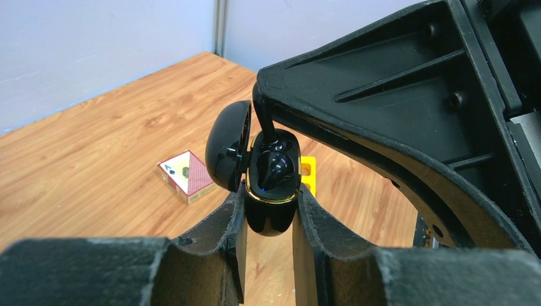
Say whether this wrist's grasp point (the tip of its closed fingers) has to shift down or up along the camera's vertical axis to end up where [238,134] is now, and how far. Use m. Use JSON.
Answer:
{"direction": "up", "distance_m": 0.025}

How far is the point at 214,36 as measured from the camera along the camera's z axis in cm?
87.2

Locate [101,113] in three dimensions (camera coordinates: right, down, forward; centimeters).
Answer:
(-36.2, -8.8, 56.8)

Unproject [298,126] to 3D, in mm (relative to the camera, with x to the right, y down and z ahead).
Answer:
(11, -14, 130)

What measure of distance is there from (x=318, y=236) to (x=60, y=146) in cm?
56.6

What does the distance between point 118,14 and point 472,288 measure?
71.1cm

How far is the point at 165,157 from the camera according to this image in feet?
1.69

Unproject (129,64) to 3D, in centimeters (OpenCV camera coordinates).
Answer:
(-34.4, -21.5, 64.4)

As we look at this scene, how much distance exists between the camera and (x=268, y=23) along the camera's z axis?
78.6 cm

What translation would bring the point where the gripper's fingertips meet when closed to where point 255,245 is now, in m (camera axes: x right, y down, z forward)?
(-0.029, 0.120, 0.271)

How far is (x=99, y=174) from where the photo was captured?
45.8 cm

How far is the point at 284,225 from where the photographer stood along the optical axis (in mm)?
114

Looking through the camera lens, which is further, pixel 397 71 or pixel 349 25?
pixel 349 25

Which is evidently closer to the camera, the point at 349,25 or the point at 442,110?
the point at 442,110

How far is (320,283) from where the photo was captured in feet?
0.21

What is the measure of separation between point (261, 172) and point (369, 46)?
0.228ft

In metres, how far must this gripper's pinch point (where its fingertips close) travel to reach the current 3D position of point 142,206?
0.35

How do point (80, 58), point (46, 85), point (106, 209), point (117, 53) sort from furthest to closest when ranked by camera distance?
point (117, 53) > point (80, 58) > point (46, 85) > point (106, 209)

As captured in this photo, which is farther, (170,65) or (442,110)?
(170,65)

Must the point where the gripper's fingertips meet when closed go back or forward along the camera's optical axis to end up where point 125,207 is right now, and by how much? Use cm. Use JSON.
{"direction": "forward", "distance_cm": 27.5}

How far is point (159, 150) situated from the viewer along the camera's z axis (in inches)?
20.64

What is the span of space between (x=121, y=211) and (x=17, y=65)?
1.020ft

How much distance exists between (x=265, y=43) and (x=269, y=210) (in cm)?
80.2

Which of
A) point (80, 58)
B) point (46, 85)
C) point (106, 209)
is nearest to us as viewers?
point (106, 209)

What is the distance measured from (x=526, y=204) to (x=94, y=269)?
11.7 centimetres

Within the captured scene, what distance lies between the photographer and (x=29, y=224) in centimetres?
37.8

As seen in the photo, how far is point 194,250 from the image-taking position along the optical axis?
0.07 meters
